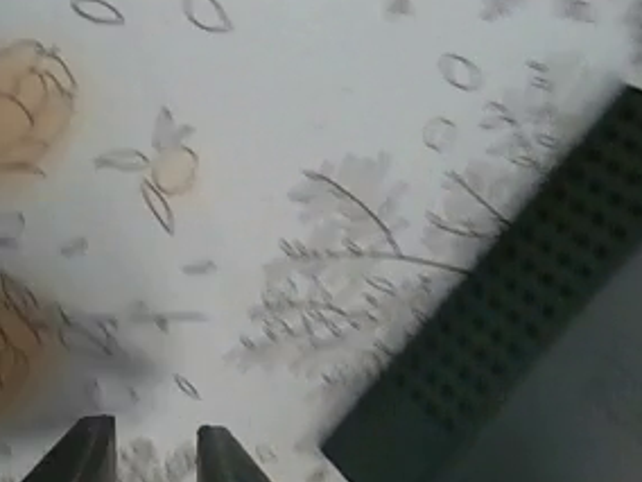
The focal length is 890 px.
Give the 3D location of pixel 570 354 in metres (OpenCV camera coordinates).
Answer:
(0.050, 0.023, 0.190)

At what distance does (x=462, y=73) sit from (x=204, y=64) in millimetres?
54

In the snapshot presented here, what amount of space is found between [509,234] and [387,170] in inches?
1.74

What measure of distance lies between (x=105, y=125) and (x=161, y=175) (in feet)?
0.044

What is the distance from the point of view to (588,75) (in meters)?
0.186

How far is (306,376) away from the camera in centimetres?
18.1

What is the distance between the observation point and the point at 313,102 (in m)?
0.142

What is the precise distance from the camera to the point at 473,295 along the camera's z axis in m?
0.194

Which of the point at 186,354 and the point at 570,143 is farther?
the point at 570,143

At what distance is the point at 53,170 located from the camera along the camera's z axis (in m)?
0.118

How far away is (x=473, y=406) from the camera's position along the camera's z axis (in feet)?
0.608

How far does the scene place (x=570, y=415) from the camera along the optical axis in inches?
8.13

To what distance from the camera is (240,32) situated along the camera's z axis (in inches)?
4.98

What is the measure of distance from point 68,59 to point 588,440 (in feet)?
0.531

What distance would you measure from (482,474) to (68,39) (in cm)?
13.1

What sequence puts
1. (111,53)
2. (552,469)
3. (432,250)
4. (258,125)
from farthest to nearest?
(552,469) > (432,250) > (258,125) > (111,53)

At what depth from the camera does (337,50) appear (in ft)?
0.461

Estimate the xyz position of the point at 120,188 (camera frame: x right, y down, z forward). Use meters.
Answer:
(-0.029, -0.008, 0.127)

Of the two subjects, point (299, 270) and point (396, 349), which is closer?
point (299, 270)

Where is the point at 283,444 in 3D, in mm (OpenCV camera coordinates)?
(-8, 44, 190)

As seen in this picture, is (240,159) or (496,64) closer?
(240,159)

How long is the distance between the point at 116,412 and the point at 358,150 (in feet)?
0.201

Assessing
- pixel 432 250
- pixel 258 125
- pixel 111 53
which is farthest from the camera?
pixel 432 250
